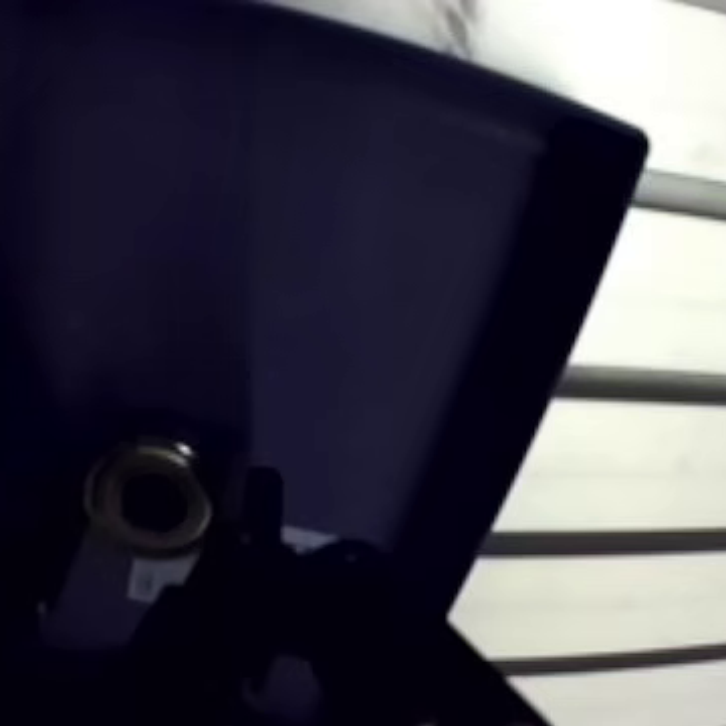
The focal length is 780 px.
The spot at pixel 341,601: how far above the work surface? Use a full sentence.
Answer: The spot at pixel 341,601 is 2.9 inches above the work surface.
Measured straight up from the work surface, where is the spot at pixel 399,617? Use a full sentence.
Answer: Relative to the work surface, the height of the spot at pixel 399,617 is 3.1 inches.
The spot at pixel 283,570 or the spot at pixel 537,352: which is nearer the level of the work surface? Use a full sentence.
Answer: Of the spot at pixel 283,570 and the spot at pixel 537,352, the spot at pixel 537,352 is lower.
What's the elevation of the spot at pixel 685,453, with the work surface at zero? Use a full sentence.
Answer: Measured up from the work surface, the spot at pixel 685,453 is at 0.0 inches.
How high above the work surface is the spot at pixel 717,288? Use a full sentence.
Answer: Relative to the work surface, the height of the spot at pixel 717,288 is 0.0 inches.
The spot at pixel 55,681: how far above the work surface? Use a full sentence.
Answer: The spot at pixel 55,681 is 3.8 inches above the work surface.
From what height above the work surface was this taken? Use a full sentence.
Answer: The camera is 6.5 inches above the work surface.
